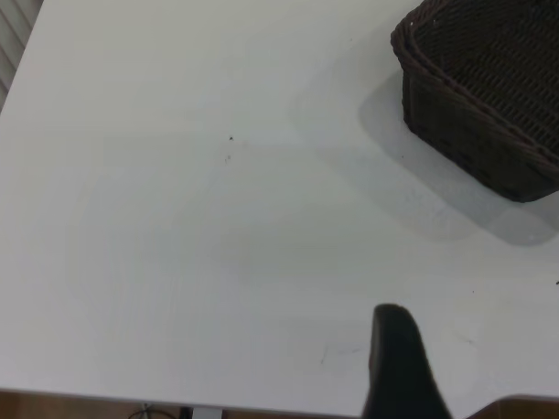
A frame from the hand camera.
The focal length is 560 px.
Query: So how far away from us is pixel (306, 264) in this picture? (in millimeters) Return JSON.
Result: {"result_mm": 449}
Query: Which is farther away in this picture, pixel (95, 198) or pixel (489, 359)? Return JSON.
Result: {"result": "pixel (95, 198)"}
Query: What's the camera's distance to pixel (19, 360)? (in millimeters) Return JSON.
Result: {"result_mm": 416}
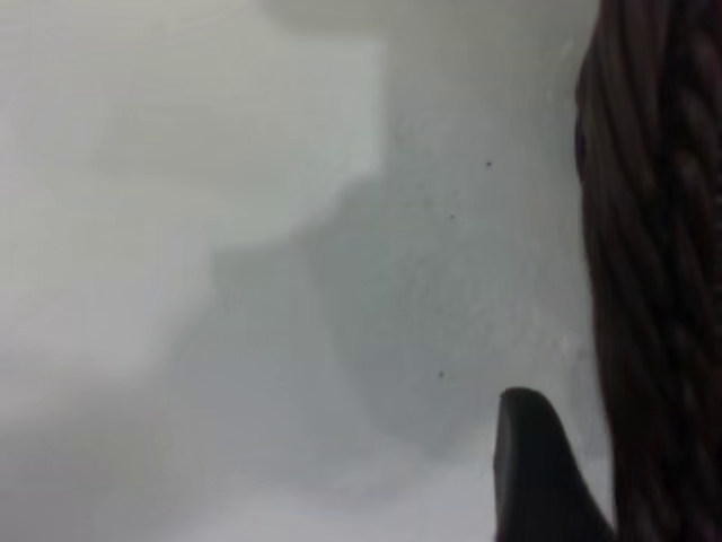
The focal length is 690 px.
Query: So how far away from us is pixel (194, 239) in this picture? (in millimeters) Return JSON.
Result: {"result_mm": 195}
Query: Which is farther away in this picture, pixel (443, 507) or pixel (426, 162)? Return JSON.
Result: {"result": "pixel (443, 507)"}
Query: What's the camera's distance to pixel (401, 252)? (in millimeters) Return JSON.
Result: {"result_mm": 197}
